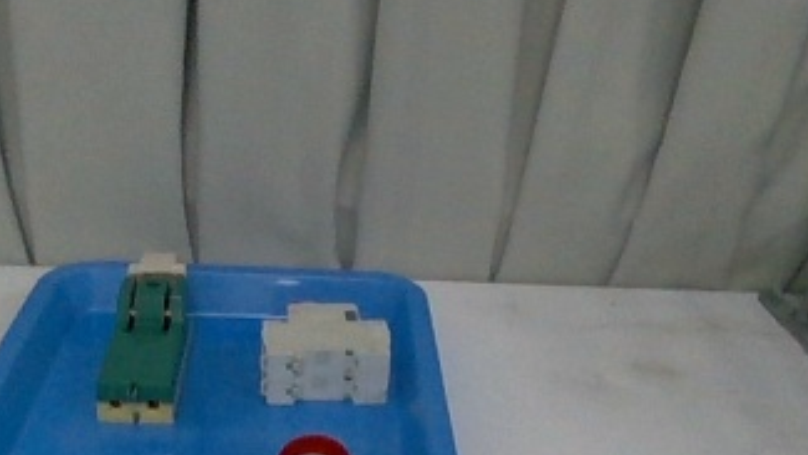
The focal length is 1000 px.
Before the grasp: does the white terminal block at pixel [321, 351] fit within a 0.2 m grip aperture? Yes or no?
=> yes
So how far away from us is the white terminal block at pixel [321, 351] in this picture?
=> It's roughly 22.9 in from the lens.
